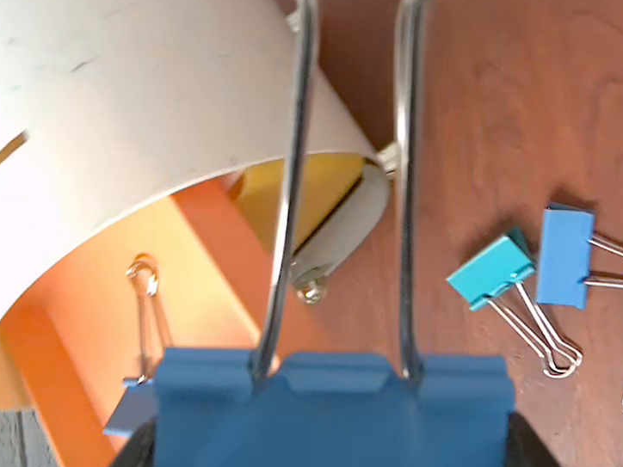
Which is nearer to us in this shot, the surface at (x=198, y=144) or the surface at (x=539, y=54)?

the surface at (x=198, y=144)

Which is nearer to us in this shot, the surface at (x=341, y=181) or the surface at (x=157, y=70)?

the surface at (x=157, y=70)

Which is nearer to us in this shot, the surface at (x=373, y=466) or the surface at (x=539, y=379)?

the surface at (x=373, y=466)

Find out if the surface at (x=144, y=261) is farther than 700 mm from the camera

no

